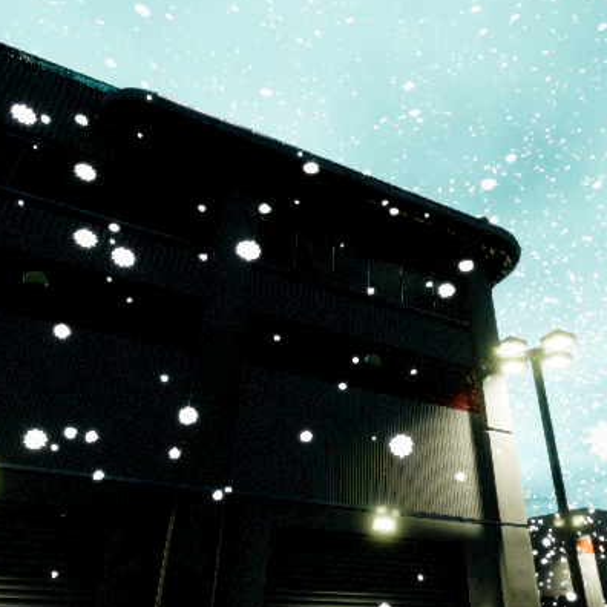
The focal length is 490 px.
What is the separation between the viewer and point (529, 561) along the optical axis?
37.3ft

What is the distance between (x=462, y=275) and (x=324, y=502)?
9.23 metres

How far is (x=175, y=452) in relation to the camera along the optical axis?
536 centimetres

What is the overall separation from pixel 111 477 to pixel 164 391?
6.83 feet

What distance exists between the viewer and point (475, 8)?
9.41m

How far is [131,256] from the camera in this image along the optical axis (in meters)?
4.20

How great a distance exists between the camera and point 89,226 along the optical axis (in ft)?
38.6

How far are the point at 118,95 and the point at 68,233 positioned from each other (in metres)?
3.72

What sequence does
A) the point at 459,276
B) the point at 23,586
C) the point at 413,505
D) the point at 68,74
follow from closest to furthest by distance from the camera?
the point at 23,586, the point at 413,505, the point at 68,74, the point at 459,276

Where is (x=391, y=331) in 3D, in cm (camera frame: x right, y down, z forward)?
(252, 86, 1369)

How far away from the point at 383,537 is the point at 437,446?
2.82m

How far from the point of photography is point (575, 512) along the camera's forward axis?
1498 inches

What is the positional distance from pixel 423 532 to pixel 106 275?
9.39 m

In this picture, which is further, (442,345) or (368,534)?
(442,345)

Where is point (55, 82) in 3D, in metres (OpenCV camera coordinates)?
(-6.25, -5.53, 13.53)

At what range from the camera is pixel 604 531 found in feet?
123

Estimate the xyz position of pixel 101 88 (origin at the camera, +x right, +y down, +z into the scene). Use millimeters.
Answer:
(-5235, -5544, 13880)

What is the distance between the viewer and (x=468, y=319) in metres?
15.2

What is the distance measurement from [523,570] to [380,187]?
10.9 metres

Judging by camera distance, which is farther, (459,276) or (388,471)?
(459,276)

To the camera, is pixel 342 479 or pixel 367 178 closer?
pixel 342 479

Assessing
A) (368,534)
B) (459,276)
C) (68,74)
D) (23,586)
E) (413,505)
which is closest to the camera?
(23,586)

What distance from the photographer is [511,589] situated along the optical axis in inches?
425
